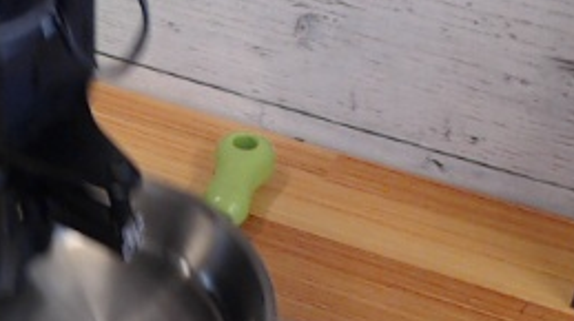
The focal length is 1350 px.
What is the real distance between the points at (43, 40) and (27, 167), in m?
0.036
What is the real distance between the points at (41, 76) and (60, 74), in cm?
1.1
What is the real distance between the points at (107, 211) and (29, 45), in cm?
5.4
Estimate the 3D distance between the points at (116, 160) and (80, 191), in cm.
2.2
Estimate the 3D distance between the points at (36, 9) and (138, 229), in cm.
7.3
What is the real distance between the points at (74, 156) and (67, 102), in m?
0.023
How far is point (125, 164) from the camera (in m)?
0.377
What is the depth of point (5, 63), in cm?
36.0
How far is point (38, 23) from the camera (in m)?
0.354
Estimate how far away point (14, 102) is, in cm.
37.2
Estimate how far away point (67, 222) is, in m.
0.397
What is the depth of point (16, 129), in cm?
37.9
